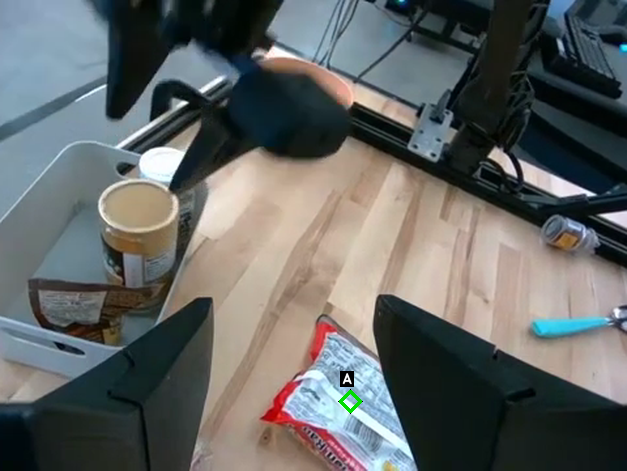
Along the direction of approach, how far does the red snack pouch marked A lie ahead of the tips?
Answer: Around 0.176 m to go.
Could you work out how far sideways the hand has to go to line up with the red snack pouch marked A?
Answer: Probably 0.064 m right.
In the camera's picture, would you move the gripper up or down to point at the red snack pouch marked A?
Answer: Direction: down.
